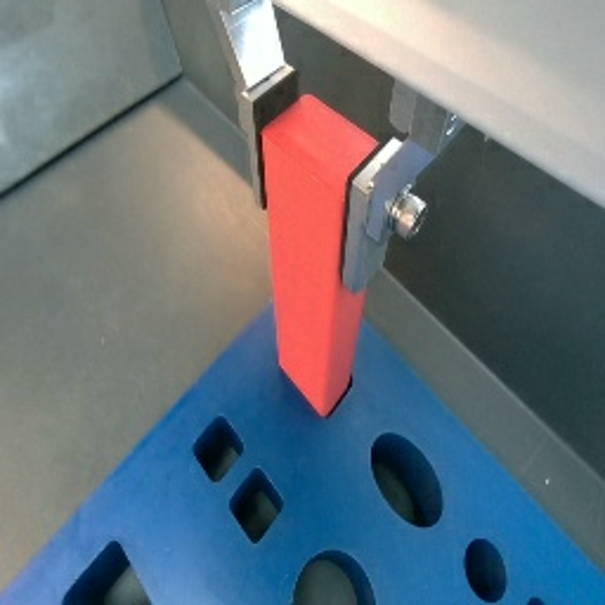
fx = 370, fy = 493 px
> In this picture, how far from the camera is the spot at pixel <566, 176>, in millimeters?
~66mm
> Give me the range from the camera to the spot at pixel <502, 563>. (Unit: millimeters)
~196mm
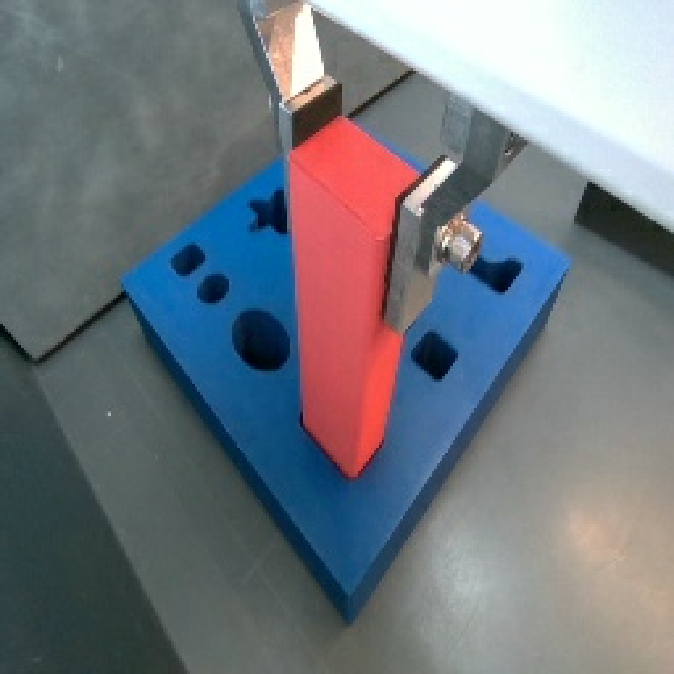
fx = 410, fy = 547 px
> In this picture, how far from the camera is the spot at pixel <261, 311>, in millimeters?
~275mm
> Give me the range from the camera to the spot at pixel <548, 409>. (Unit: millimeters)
~287mm
